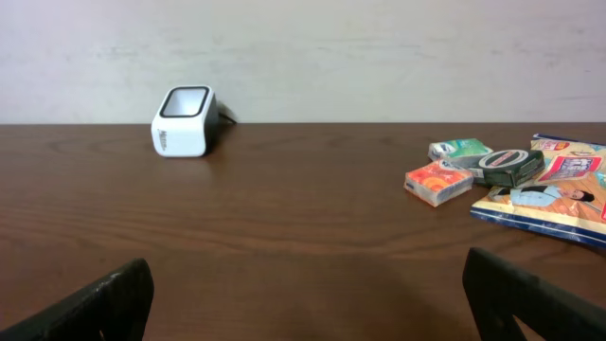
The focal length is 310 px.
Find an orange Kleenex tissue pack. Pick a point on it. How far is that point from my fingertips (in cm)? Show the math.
Where the fingertips would meet: at (299, 282), depth ~ 9.5 cm
Orange Kleenex tissue pack: at (440, 180), depth ~ 38.0 cm
Forward = object depth - fingertip depth = 38.0 - 9.5 = 28.5 cm
Right of the fingertips ~ 17.4 cm
Down from the fingertips ~ -2.1 cm
Total distance = sqrt(forward**2 + right**2 + down**2) = sqrt(28.5**2 + 17.4**2 + (-2.1)**2) = 33.5 cm
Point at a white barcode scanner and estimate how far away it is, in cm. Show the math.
Pixel: (186, 119)
Edges: (152, 121), (218, 121)
Apparent span = 218 - 152 = 66 px
Physical span ~ 10.7 cm
Depth = focal length * physical span / apparent span = 310 * 10.7 / 66 = 50.3 cm
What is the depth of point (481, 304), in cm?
8.6
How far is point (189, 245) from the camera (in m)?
0.341
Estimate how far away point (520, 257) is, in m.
0.306
